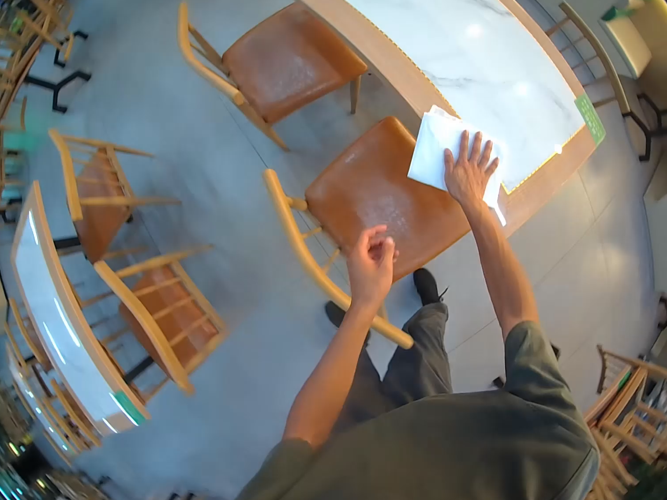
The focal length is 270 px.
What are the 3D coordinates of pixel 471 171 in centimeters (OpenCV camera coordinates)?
(27.0, -15.4, 46.8)

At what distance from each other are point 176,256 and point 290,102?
714 mm

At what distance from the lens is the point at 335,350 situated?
372 millimetres

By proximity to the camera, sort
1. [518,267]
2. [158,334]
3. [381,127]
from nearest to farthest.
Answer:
[518,267]
[158,334]
[381,127]

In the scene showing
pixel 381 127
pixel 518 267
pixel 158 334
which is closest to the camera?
pixel 518 267

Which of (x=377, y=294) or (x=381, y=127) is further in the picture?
(x=381, y=127)

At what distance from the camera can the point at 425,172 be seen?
1.652ft

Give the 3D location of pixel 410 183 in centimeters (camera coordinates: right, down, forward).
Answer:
(23.1, -19.8, 77.4)

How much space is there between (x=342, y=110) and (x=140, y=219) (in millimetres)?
1299

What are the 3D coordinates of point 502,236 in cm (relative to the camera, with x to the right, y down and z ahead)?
(28.0, -2.3, 38.7)

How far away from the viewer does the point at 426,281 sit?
125.6 centimetres

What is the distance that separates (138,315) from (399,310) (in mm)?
1000

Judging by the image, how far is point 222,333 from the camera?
968mm

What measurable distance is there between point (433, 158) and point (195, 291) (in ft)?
3.02

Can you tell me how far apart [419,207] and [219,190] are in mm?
978

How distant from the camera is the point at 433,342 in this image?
0.73 m

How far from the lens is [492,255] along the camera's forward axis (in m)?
0.38

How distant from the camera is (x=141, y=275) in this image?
89.2 cm

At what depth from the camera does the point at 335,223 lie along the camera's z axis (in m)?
0.85

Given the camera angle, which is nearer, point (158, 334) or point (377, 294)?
point (377, 294)

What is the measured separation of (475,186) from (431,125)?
15.2cm

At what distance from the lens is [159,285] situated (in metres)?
0.87
